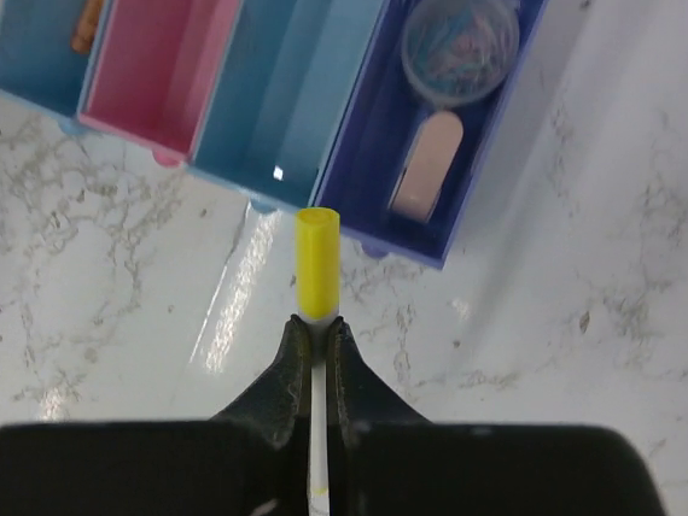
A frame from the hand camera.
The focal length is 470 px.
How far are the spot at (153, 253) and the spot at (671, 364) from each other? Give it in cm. Looks like 36.1 centimetres.
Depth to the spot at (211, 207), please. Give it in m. 0.342 metres or so.
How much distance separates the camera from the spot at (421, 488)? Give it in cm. Roughly 3.1 centimetres from the viewpoint.
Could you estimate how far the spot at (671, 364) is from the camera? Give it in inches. It's about 11.7 inches away.
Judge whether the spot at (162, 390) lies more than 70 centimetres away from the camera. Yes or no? No.
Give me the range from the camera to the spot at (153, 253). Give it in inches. 14.0 inches from the camera.
